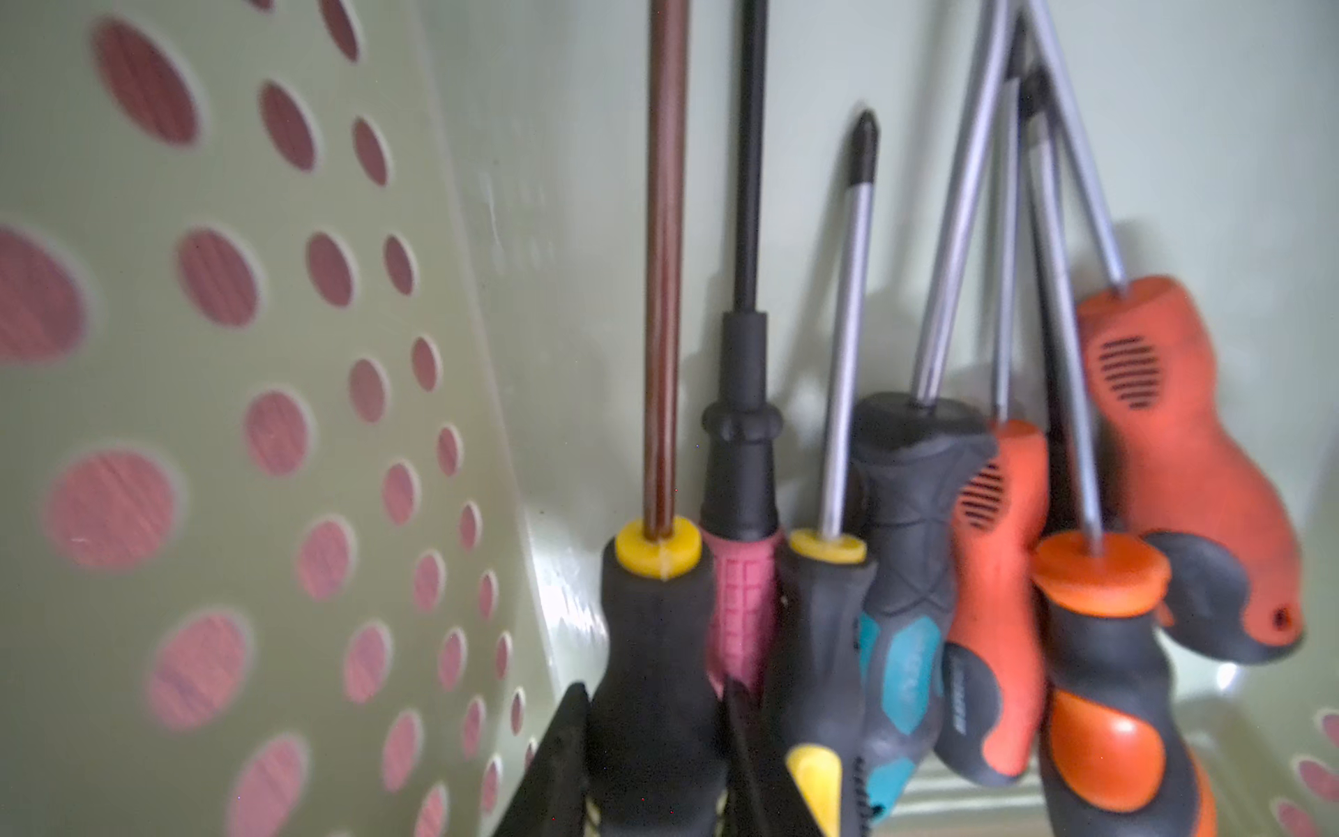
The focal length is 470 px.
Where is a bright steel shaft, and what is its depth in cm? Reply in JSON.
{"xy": [1043, 184], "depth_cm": 9.1}
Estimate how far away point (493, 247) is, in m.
0.096
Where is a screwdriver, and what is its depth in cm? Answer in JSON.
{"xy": [811, 687], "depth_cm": 8.8}
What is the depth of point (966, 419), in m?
0.090
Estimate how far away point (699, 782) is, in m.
0.078
